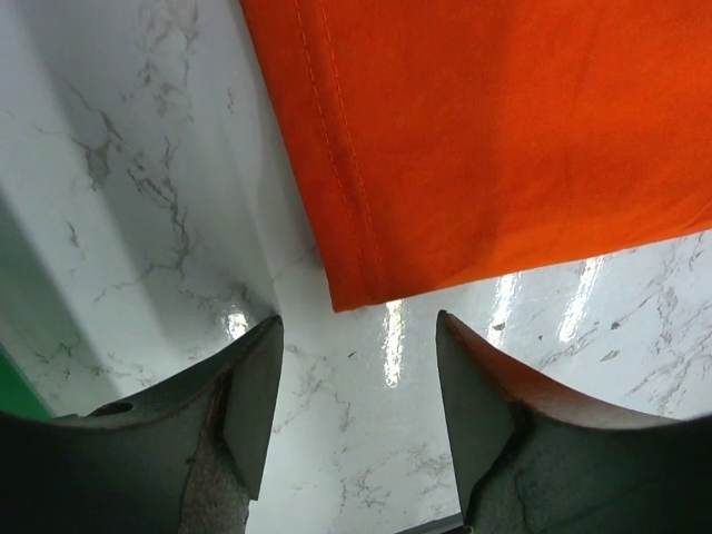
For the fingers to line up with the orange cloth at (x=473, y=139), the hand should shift 3.2 centimeters right.
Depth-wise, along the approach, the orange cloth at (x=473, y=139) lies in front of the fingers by 2.1 centimeters.
